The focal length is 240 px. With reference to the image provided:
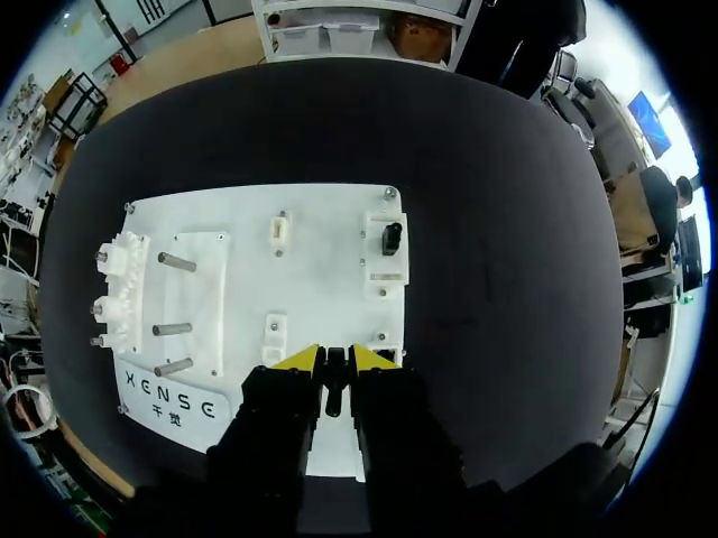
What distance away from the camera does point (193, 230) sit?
17.9 centimetres

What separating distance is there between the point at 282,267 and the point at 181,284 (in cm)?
9.2

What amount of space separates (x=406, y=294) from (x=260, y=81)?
30.7 cm

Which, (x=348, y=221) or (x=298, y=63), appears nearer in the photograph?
(x=348, y=221)

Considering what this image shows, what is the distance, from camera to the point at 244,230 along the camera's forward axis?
0.180m

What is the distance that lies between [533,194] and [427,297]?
18.8cm

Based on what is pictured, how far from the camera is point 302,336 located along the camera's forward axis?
16.5 centimetres

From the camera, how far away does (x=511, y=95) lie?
0.795 feet

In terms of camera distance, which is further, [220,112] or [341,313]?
[220,112]

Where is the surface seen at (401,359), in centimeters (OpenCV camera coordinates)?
(3.7, 6.6, 14.9)

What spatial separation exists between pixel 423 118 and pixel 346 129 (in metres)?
0.089

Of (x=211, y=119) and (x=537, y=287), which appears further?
(x=211, y=119)

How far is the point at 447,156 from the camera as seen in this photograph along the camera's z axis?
207 mm

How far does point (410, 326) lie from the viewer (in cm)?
17.6

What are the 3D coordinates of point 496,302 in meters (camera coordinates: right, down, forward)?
(0.135, 0.036, 0.181)

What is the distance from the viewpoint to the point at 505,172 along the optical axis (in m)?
0.207

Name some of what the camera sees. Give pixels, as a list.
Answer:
- slim dark plug (333, 393)

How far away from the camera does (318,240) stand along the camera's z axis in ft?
0.587
